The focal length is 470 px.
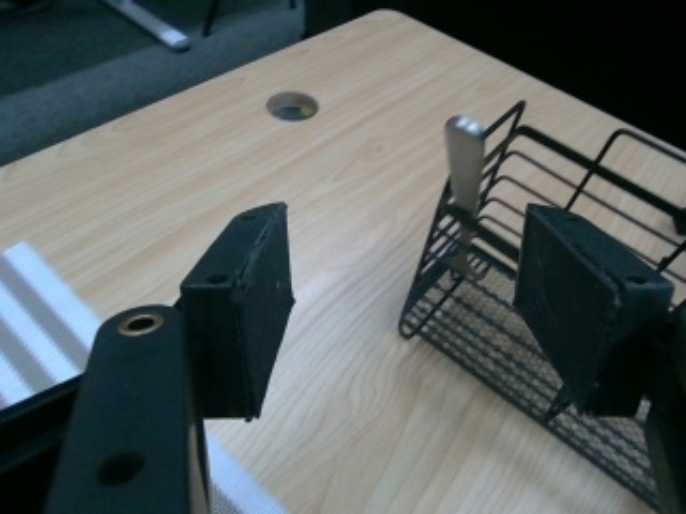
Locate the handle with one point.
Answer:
[466,150]

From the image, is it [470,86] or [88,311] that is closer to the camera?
[88,311]

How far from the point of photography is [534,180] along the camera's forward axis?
41.2cm

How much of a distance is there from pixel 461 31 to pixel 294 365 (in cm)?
106.2

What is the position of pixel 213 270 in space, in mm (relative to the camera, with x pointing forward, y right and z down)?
(80, -22, 2)

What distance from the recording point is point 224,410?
8.4 cm

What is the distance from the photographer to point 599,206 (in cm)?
39.7

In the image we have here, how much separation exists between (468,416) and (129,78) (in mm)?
1699

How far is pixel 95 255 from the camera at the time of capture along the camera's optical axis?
328 mm

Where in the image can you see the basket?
[609,193]

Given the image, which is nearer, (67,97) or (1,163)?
(1,163)

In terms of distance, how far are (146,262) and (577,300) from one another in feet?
0.993

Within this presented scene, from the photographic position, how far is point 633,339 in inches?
2.83

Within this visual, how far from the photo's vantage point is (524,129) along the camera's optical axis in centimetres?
23.2

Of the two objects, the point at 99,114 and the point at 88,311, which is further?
the point at 99,114

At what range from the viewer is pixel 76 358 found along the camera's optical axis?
0.281 m

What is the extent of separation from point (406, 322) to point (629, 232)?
0.227m

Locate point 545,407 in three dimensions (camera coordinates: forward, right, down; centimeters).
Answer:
(27.2, 12.3, 9.1)

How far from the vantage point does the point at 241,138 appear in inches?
16.41
